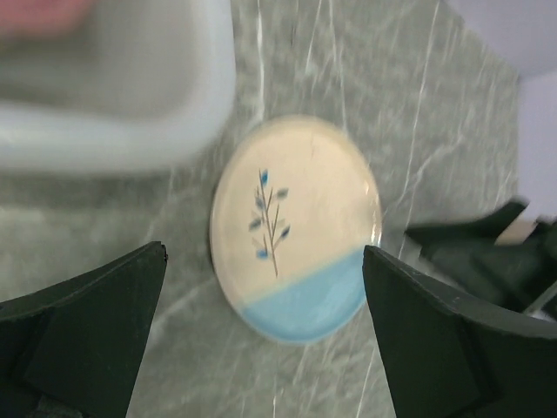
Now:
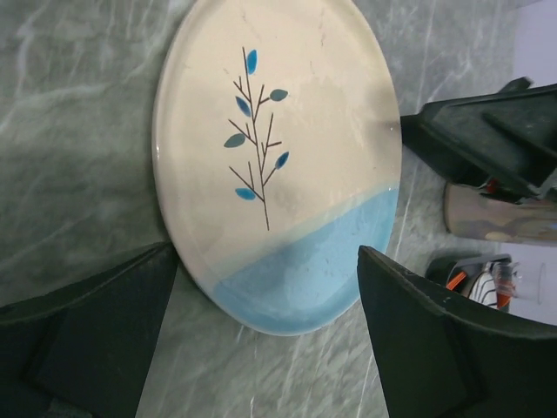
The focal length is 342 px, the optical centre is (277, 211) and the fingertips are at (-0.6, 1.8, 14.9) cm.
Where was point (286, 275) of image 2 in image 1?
[291, 303]
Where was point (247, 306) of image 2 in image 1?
[266, 323]
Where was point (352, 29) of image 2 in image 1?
[333, 142]
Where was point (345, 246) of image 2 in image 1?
[334, 286]
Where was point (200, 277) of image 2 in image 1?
[234, 304]
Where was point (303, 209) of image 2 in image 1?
[301, 262]
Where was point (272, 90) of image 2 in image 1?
[278, 189]
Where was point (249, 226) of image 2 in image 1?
[264, 273]
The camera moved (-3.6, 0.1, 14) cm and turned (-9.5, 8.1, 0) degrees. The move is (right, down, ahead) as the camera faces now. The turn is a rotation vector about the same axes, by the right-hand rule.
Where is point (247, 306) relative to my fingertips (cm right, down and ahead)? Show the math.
Same point in image 1: (266, 323)
Lens distortion: small
Corrected for the turn = (266, 323) rotated by (9.5, -8.1, 0) degrees = (218, 264)
Parallax in y = 264 − 306 = -42 px
Pixels from centre = 264 − 211 = 53 px
Depth = (focal length × move down − pixels from centre × move ahead) / parallax = (342 × 0.1 − 53 × 14) / (-42) = (34.2 − 742) / (-42) = -707.8 / (-42) = 16.9 cm
Right of the camera = (x − centre x) × depth / focal length = (247 − 277) × 16.9 / 342 = -1.5 cm
Down from the camera = (y − centre y) × depth / focal length = (306 − 211) × 16.9 / 342 = 4.7 cm
From the fingertips = (right, down, depth) − fingertips = (-1.5, 4.7, 16.9) − (-0.6, 1.8, 14.9) = (-0.9, 2.9, 2.0) cm
If I closed now, would that point be between the fingertips? no
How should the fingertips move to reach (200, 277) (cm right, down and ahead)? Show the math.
Same point in image 1: (234, 304)
Lens distortion: small
Corrected for the turn = (234, 304) rotated by (9.5, -8.1, 0) degrees = (186, 247)
Parallax in y = 247 − 277 = -30 px
Pixels from centre = 247 − 211 = 36 px
Depth = (focal length × move down − pixels from centre × move ahead) / parallax = (342 × 0.1 − 36 × 14) / (-30) = (34.2 − 504) / (-30) = -469.8 / (-30) = 15.7 cm
Right of the camera = (x − centre x) × depth / focal length = (200 − 277) × 15.7 / 342 = -3.5 cm
Down from the camera = (y − centre y) × depth / focal length = (277 − 211) × 15.7 / 342 = 3.0 cm
From the fingertips = (right, down, depth) − fingertips = (-3.5, 3.0, 15.7) − (-0.6, 1.8, 14.9) = (-2.9, 1.2, 0.8) cm
If I closed now, would that point be between the fingertips? maybe
